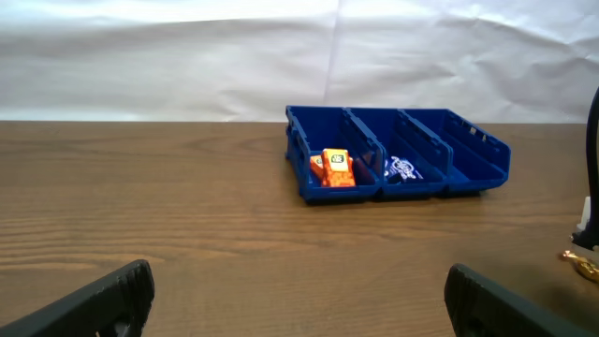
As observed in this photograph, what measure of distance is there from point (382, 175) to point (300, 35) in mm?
311

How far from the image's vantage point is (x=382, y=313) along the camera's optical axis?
278 millimetres

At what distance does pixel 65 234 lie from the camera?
1.064 feet

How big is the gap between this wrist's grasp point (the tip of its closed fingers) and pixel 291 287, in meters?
0.21

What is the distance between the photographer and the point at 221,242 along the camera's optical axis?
13.19 inches

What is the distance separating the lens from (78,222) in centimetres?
34.1

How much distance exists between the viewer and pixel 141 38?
50.7 centimetres

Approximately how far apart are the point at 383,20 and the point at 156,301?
0.57 m

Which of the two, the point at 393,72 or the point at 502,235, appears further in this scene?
the point at 393,72

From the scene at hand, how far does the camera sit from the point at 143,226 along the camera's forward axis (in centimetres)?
34.6

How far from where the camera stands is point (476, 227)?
0.40 meters

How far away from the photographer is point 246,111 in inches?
23.84

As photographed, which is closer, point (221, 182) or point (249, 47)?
point (221, 182)

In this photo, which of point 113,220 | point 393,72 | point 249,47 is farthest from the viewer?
point 393,72

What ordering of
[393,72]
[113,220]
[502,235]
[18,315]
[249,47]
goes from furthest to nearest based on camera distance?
[393,72] → [249,47] → [502,235] → [113,220] → [18,315]

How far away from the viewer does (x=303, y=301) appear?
0.28 meters

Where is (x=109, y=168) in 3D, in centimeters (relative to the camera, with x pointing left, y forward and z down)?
(26.7, 43.8, -0.2)

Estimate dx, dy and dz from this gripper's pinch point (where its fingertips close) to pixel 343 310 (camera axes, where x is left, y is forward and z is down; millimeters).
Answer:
(-45, 181, 93)

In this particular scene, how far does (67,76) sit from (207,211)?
38.1 cm

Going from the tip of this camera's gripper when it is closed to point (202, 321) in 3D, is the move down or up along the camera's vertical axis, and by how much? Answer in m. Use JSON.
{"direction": "down", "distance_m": 0.094}

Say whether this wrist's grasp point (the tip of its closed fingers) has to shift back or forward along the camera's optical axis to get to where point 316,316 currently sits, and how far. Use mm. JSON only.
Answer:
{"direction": "forward", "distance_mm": 173}

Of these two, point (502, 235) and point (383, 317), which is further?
point (502, 235)

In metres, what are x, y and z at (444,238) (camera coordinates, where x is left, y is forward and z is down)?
(-0.186, 0.373, 0.085)

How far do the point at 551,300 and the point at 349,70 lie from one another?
0.47 m

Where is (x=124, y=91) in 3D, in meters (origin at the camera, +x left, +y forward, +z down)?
(0.305, 0.546, -0.142)

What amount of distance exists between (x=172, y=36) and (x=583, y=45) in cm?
86.1

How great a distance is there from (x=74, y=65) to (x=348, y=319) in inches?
22.78
